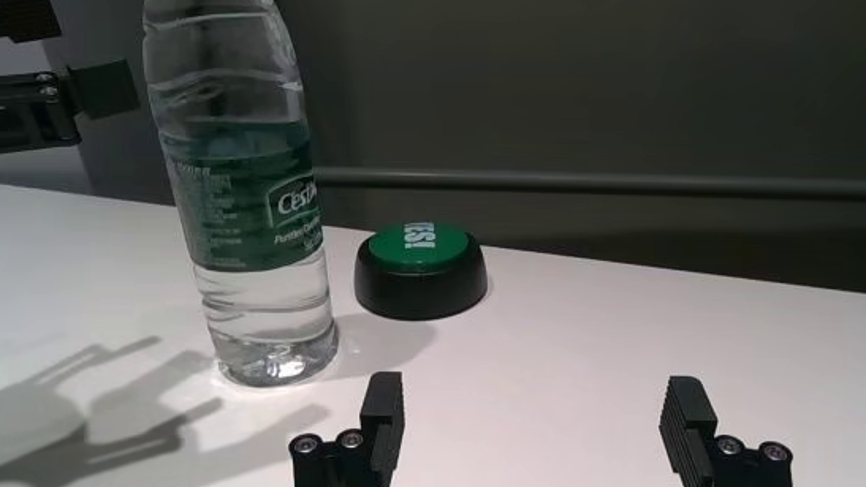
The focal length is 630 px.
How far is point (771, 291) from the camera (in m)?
0.40
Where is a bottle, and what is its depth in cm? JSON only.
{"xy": [244, 166], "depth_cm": 25.5}
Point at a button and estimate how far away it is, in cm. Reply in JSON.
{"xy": [421, 264], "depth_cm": 36.4}
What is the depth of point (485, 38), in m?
0.79
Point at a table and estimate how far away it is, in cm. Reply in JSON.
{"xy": [695, 326], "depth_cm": 36.3}
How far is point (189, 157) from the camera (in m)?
0.25
